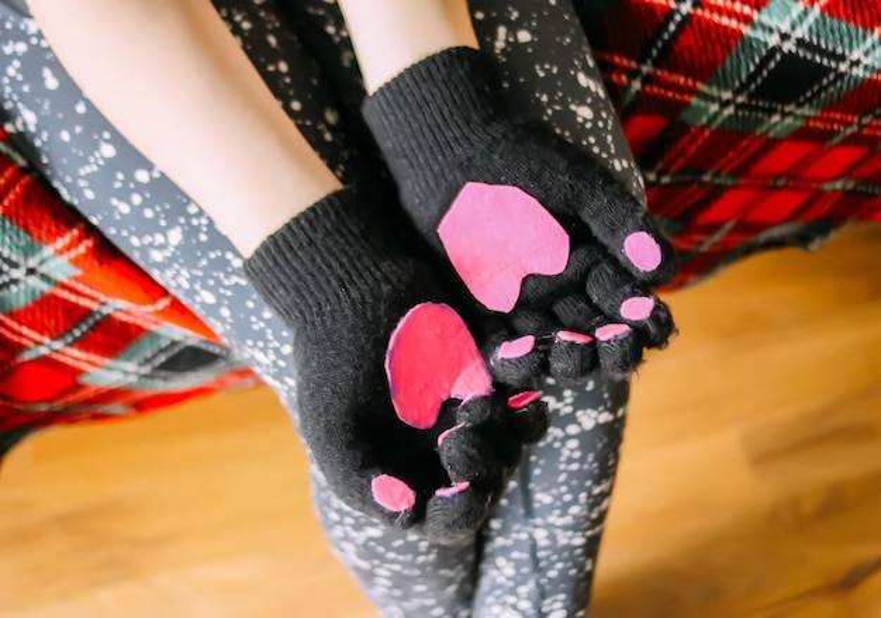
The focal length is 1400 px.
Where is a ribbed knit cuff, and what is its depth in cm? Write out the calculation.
Pixel: (327, 261)
Edge pixels: (254, 285), (390, 240)
Size in the image = sqrt((390 - 254)**2 + (285 - 240)**2) = 143 px
Physical size ~ 7.0 cm
Distance from the camera = focal length * physical size / size in the image = 1400 * 7.0 / 143 = 68.5 cm
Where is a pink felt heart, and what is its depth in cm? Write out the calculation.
Pixel: (501, 242)
Edge pixels: (451, 206), (550, 275)
Size in the image = sqrt((550 - 451)**2 + (275 - 206)**2) = 121 px
Physical size ~ 5.9 cm
Distance from the camera = focal length * physical size / size in the image = 1400 * 5.9 / 121 = 68.3 cm
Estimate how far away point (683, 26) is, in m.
0.777
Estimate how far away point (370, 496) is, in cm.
65.8
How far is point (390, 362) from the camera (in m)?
0.664
